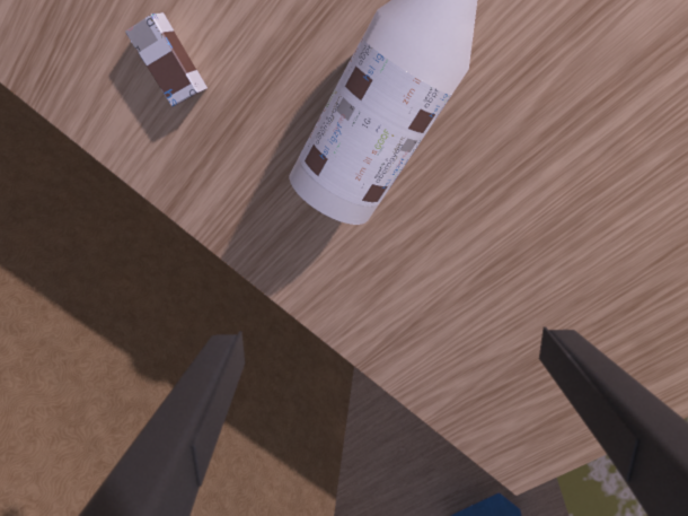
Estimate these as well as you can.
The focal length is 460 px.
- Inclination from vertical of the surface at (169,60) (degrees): 89
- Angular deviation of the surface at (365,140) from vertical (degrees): 89
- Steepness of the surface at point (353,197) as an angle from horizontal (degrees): 21
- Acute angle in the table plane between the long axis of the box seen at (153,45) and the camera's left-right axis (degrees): 64
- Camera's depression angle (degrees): 60
